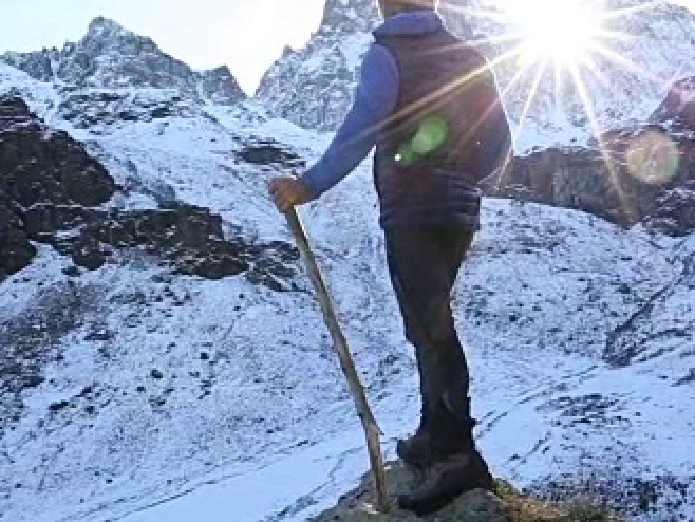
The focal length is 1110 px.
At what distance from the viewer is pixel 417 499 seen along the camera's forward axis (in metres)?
5.00

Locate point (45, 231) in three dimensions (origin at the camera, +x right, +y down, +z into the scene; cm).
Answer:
(-1913, -187, 6951)

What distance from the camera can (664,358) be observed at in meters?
56.2

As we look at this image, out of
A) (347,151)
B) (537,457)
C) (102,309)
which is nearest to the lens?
(347,151)

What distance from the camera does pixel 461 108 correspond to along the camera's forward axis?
5401 millimetres

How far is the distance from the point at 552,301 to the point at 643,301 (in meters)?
6.37

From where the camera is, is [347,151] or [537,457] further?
[537,457]

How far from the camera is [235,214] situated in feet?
246

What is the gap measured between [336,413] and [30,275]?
24.0 metres

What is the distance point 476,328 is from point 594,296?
396 inches

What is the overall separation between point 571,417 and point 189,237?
103ft

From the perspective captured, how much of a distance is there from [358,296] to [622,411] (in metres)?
22.6

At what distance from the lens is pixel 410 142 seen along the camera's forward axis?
5282mm

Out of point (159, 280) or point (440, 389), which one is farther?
point (159, 280)

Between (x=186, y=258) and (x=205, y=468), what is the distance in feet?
77.7

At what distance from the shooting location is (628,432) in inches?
1702

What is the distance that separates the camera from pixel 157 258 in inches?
2655

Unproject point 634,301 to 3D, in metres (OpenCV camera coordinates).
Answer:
(17.59, 2.46, 69.09)

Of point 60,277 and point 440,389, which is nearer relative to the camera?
point 440,389

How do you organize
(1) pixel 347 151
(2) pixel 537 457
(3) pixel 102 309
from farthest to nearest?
(3) pixel 102 309 > (2) pixel 537 457 > (1) pixel 347 151

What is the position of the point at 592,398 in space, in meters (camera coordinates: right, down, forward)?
(10.46, 5.87, 48.06)

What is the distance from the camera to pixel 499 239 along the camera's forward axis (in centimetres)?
7663

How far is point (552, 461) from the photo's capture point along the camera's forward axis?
1550 inches
